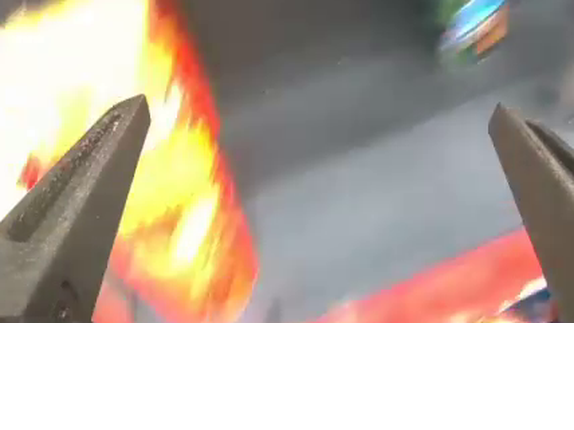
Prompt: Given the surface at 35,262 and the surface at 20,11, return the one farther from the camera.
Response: surface at 20,11

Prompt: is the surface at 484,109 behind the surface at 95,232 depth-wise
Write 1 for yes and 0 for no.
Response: 1

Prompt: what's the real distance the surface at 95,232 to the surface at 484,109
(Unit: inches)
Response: 12.7

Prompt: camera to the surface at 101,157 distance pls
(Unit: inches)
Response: 3.7

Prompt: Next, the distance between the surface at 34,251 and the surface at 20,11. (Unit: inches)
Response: 7.4

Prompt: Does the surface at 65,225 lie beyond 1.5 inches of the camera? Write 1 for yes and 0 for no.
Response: 1

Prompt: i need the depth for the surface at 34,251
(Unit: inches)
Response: 2.8

